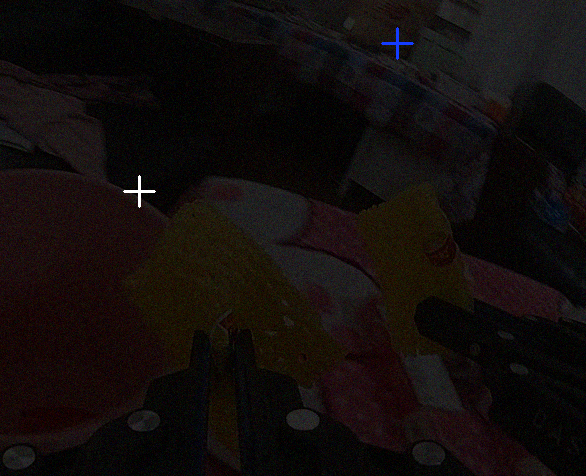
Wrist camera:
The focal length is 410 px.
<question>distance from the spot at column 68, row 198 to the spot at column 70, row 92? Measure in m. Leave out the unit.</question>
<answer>0.543</answer>
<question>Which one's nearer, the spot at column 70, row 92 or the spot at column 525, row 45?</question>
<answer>spot at column 70, row 92</answer>
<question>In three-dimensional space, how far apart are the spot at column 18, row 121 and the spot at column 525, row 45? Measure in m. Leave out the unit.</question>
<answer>1.894</answer>
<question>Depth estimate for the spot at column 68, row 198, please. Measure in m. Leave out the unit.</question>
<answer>0.287</answer>
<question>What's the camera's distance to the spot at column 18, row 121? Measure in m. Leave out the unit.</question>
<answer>0.534</answer>
